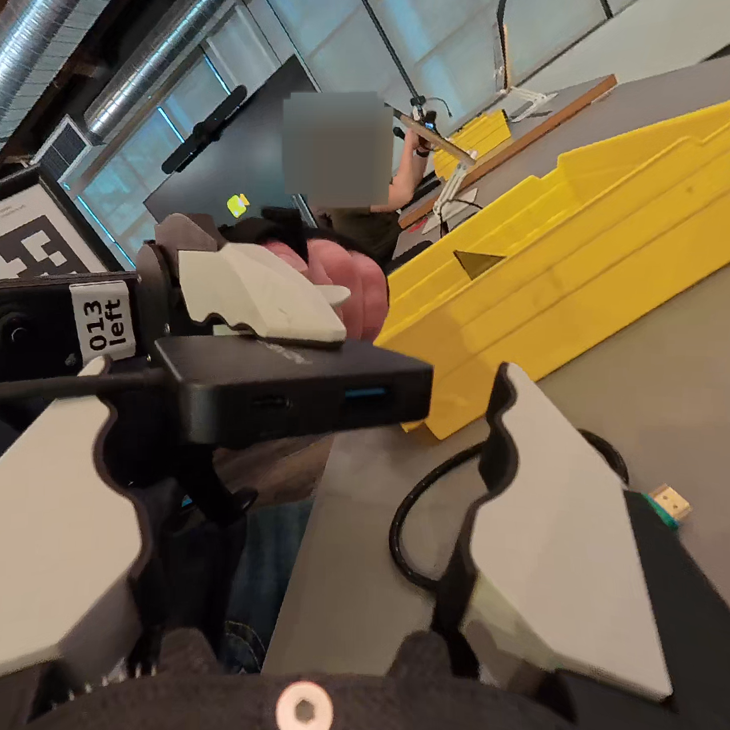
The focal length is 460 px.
- quick q: point (22, 537) under 1.8 inches from the cam?
- no
- From where the camera sits, does point (38, 458) lie nearer than point (707, 519)?
- yes
- Find the distance between point (38, 458) and point (176, 374).
- around 1.2 inches
- Find the depth of point (93, 594).
- around 2.3 inches
- Point (255, 55) is how far from the camera?
- around 171.9 inches
- Can you see whether point (219, 0) or point (176, 374) is farther from the camera?
- point (219, 0)
- What is the Euclidean distance between point (93, 594) and point (255, 55)?
- around 207.5 inches
